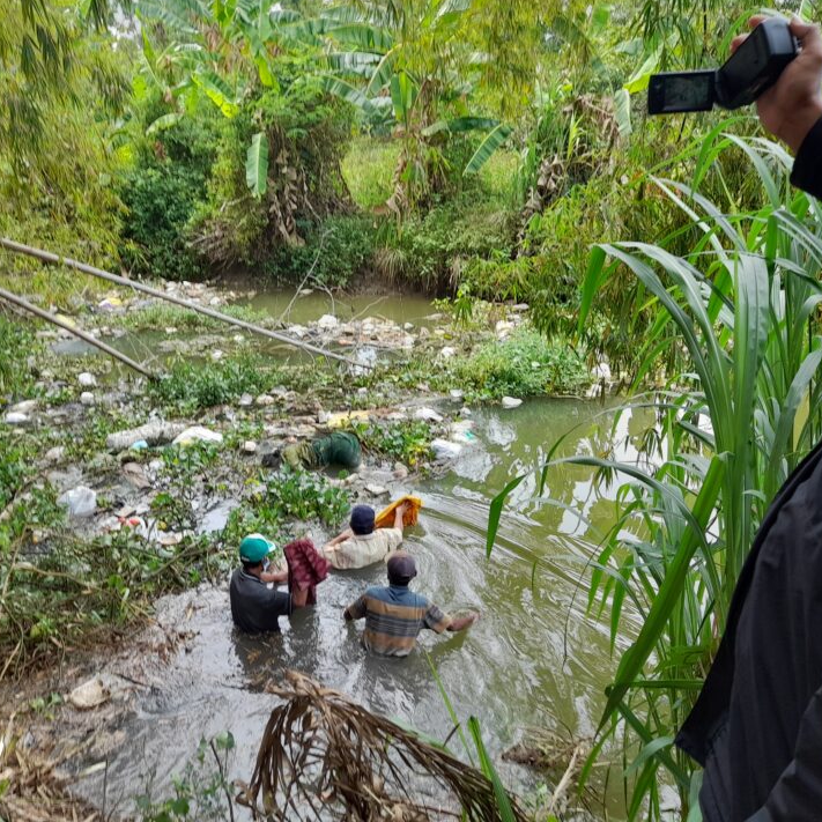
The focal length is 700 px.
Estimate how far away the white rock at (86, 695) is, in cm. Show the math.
Endpoints: (71, 705), (106, 684)
Real size ≈ 15.5 cm
Size in pixels = √((106 − 71)² + (705 − 684)²) = 41 px
Depth = focal length × real size / size in pixels = 700 × 15.5 / 41 = 264.6 cm
